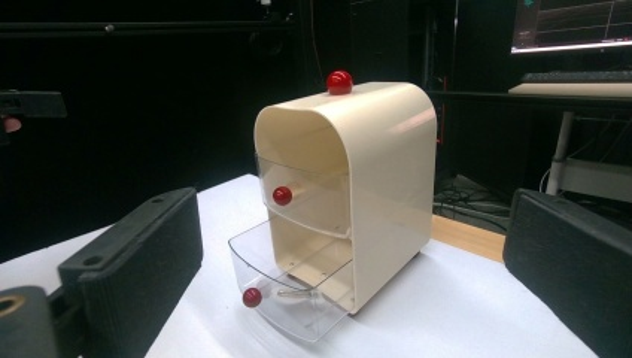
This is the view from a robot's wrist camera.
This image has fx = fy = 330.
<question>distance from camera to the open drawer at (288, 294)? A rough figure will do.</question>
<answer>Approximately 0.27 meters.</answer>
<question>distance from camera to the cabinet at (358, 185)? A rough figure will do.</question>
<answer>Approximately 0.27 meters.</answer>
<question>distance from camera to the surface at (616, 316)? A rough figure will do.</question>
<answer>Approximately 0.06 meters.</answer>
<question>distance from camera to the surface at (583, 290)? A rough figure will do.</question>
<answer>Approximately 0.06 meters.</answer>
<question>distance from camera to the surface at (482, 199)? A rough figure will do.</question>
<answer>Approximately 1.99 meters.</answer>
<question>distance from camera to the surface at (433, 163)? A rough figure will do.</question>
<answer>Approximately 0.37 meters.</answer>
